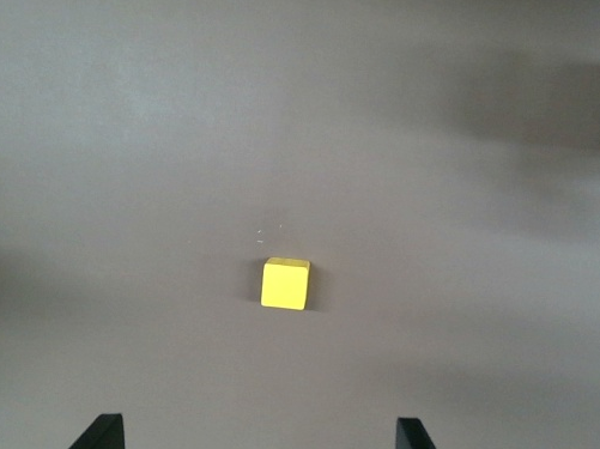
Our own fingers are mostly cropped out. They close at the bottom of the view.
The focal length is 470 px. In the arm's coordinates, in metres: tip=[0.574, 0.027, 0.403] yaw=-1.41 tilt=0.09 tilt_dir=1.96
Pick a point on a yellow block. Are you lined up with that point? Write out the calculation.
Yellow block: pixel (285, 284)
Going straight down, the gripper lands at: (312, 263)
Error right in the picture ≈ -0.029 m
Error up in the picture ≈ -0.016 m
Picture right, in the arm's axes = (cos(yaw), sin(yaw)) = (cos(-1.41), sin(-1.41)) = (0.160, -0.987)
Picture up, in the arm's axes = (-sin(yaw), cos(yaw)) = (0.987, 0.160)
Move = error right · picture right + error up · picture up = -0.029 · (0.160, -0.987) + (-0.016) · (0.987, 0.160) = (-0.020, 0.026) m
New position = tip + move = (0.574, 0.027) + (-0.020, 0.026) = (0.554, 0.053) m
Distance to move = √((-0.020)² + 0.026²) = 0.033 m
Lined up (within 0.02 m)? 0.033 ≥ 0.02, so no
